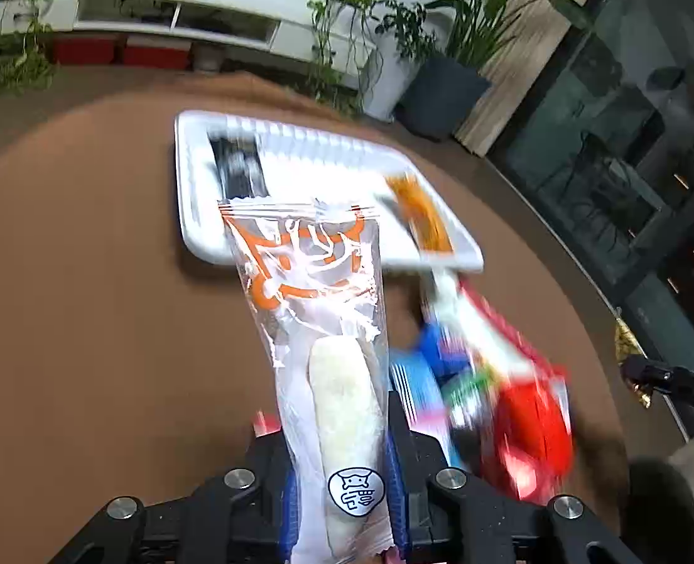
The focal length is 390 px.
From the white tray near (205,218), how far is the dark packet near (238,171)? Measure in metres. My estimate is 0.079 m.
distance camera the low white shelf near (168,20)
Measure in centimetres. About 140.1 cm from the camera.
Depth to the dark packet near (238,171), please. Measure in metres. It's roughly 0.299 m from the lens.
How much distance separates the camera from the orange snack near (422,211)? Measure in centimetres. 37.8 cm.
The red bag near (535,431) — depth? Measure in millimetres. 174 mm.
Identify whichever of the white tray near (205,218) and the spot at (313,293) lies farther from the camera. The white tray near (205,218) is farther.
